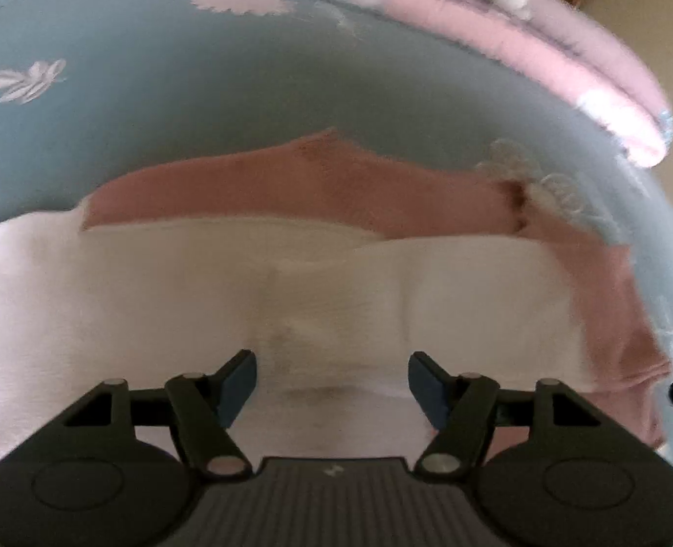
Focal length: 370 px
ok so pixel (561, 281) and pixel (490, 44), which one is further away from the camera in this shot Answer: Pixel (490, 44), by depth.
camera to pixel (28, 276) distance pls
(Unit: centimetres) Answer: 12.1 cm, roughly.
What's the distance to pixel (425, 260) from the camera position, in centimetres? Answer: Somewhere near 18.8 cm.
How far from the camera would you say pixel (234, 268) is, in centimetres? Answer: That's 15.2 cm.
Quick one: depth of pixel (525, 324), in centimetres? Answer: That's 19.5 cm.
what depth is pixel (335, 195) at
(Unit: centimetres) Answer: That's 19.6 cm.
